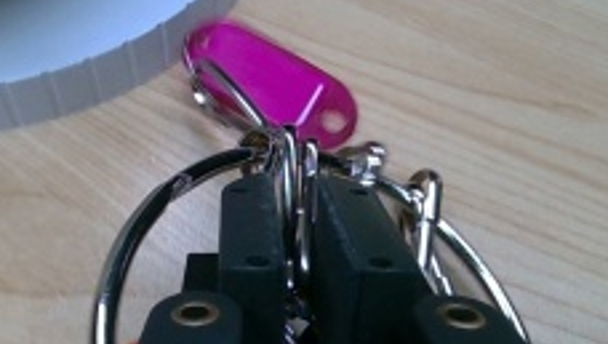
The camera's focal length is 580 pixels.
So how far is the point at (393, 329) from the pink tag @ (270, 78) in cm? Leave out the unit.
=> 8.1
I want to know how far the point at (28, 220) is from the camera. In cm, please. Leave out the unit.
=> 12.4
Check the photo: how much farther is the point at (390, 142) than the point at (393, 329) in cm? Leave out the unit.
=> 7.5
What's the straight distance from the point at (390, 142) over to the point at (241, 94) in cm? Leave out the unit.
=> 4.2
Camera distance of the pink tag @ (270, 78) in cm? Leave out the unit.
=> 14.1
